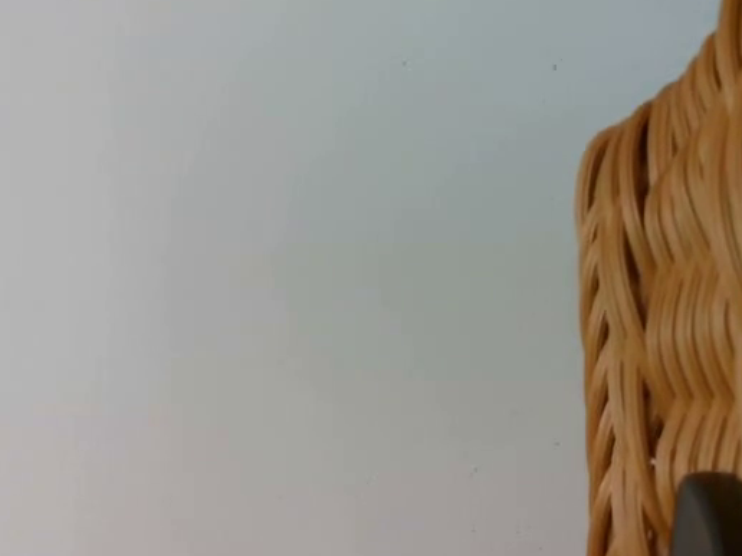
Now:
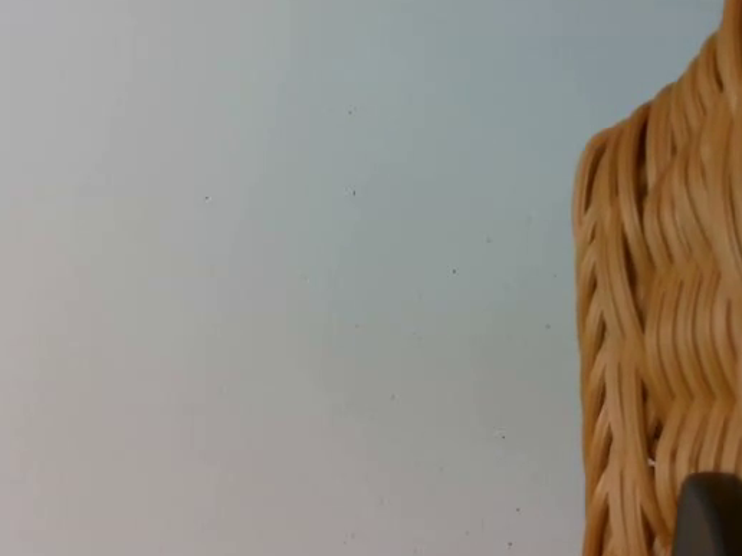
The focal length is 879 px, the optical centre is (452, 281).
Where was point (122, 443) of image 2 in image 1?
[305, 284]
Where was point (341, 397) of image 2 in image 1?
[515, 263]
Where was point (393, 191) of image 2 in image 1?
[590, 56]
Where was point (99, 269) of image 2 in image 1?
[293, 117]
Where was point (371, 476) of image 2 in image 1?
[539, 344]
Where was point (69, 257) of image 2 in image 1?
[267, 104]
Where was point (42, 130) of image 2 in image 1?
out of view
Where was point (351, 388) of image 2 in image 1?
[526, 256]
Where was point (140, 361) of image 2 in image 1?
[325, 208]
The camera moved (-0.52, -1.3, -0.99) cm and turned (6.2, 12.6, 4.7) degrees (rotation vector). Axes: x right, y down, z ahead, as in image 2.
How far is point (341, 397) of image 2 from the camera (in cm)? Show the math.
In image 1: (515, 263)
Lens distortion: small
With the camera's turn undone = (515, 263) rotated by (-6.2, -12.6, -4.7) degrees = (323, 362)
Parallax in y = 362 - 397 = -35 px
Pixels from centre = 362 - 281 = 81 px
Depth = (focal length * move down - pixels from centre * move ahead) / parallax = (879 * (-1.3) - 81 * (-0.99)) / (-35) = (-1142.7 - (-80.19)) / (-35) = -1062.51 / (-35) = 30.4 cm
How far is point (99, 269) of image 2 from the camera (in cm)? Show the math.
In image 1: (293, 117)
Lens distortion: small
With the camera's turn undone = (293, 117) rotated by (-6.2, -12.6, -4.7) degrees = (75, 229)
Parallax in y = 229 - 269 = -40 px
Pixels from centre = 229 - 281 = -52 px
Depth = (focal length * move down - pixels from centre * move ahead) / parallax = (879 * (-1.3) - (-52) * (-0.99)) / (-40) = (-1142.7 - 51.48) / (-40) = -1194.18 / (-40) = 29.9 cm
